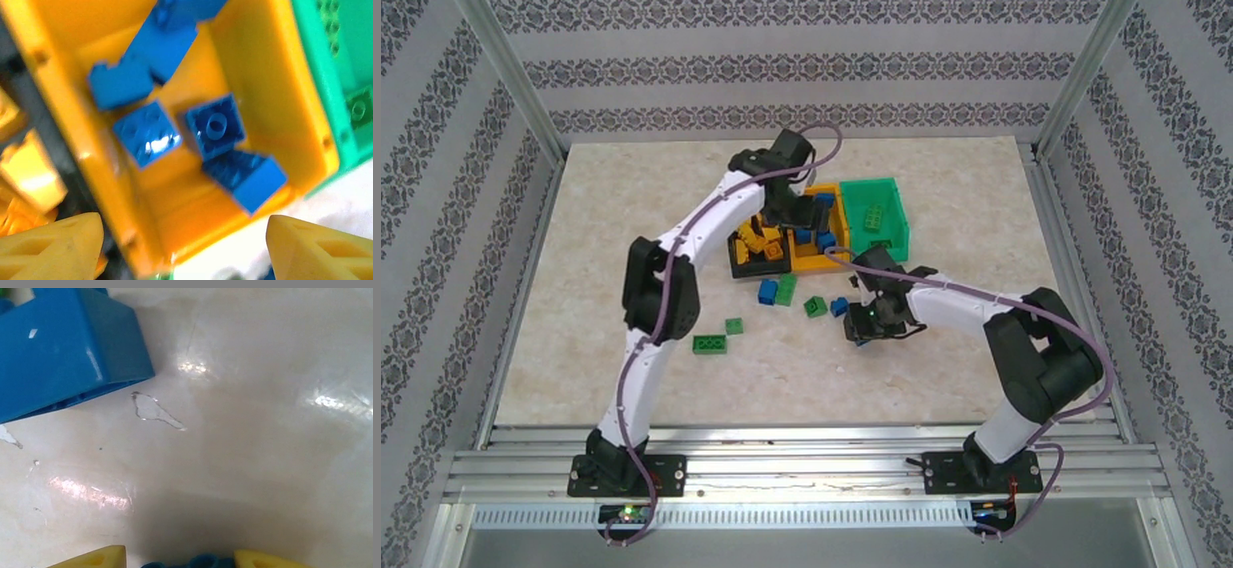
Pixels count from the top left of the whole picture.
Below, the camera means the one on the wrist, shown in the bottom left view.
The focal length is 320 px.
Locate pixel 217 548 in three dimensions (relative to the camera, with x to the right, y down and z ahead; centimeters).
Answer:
(0.9, 3.7, 9.5)

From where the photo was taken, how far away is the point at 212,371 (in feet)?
0.28

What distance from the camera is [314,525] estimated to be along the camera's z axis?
0.09m

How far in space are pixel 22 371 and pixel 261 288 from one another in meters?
0.06

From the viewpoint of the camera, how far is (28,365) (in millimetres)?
60

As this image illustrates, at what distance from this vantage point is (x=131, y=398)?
0.09m

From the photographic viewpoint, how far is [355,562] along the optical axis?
87 mm

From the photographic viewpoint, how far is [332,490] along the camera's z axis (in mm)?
85

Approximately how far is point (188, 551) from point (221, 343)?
0.06 meters

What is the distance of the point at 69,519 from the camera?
0.338 ft

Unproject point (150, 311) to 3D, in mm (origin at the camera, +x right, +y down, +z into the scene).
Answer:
(-10, -31, 85)

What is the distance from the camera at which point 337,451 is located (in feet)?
0.27

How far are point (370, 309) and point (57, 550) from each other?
117 millimetres

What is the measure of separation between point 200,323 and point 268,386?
0.078 ft

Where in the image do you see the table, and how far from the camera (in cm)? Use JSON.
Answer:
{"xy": [275, 407], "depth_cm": 8.4}

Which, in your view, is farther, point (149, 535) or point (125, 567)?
point (149, 535)
